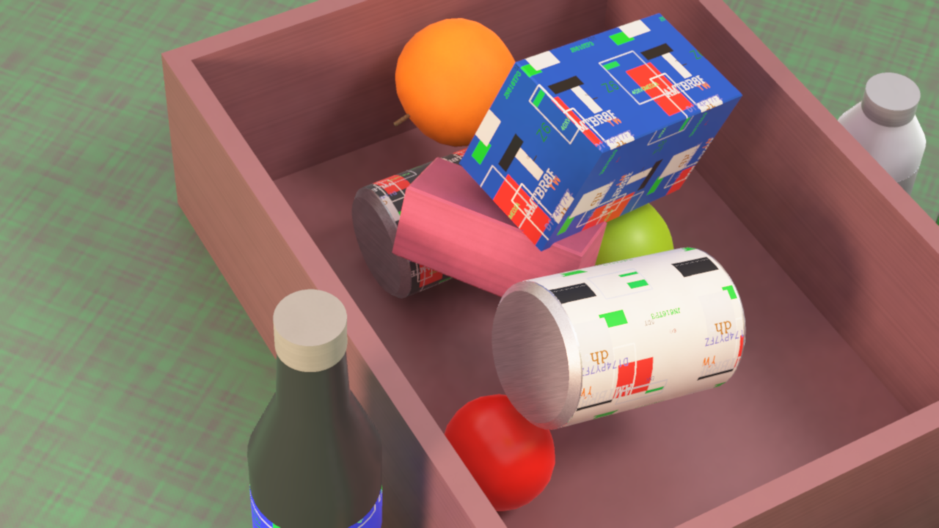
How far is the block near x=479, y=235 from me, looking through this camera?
982 mm
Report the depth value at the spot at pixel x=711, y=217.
1135 mm
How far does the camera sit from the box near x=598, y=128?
927 mm
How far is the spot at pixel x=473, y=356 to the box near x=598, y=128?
186 mm
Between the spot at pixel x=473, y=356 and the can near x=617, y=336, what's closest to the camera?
the can near x=617, y=336
